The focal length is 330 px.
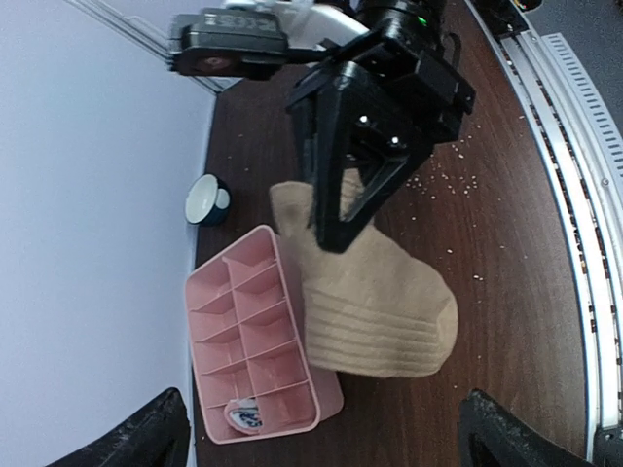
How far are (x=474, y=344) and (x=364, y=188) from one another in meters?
0.303

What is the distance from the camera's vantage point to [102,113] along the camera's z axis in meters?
0.596

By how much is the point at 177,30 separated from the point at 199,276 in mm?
518

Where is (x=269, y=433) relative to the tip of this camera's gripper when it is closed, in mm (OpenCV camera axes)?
(-73, 216, 315)

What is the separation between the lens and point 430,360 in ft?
0.642

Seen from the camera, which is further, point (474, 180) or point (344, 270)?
point (474, 180)

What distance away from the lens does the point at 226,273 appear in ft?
1.915

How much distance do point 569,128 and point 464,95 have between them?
35.6cm

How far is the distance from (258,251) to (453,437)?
410mm

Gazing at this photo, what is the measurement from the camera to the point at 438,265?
420 mm

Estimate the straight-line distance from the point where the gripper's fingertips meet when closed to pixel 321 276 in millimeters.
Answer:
74

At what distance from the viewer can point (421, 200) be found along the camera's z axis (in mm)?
455

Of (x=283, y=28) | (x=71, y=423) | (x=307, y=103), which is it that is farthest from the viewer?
(x=71, y=423)

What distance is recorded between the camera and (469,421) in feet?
0.275

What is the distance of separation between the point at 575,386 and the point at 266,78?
0.434m

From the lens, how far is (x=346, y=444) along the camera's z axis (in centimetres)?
41.9

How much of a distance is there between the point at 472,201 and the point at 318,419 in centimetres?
34.8

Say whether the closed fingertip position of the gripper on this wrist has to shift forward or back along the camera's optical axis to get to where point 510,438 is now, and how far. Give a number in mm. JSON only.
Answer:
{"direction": "back", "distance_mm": 31}

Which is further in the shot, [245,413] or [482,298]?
[245,413]

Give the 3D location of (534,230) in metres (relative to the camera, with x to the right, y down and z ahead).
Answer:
(0.273, -0.017, 0.356)

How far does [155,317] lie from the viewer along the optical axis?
2.073 feet

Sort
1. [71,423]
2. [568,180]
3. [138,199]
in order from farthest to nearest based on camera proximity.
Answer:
[138,199]
[71,423]
[568,180]

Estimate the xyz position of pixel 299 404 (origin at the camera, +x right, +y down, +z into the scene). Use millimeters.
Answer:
(-32, 252, 472)

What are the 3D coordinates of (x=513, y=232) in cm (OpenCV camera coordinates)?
(24.9, -1.5, 37.2)

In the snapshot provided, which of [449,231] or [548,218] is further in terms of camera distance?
[449,231]

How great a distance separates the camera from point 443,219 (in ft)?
1.414

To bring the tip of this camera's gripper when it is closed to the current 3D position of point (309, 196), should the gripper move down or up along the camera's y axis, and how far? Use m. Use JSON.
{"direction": "up", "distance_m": 0.076}
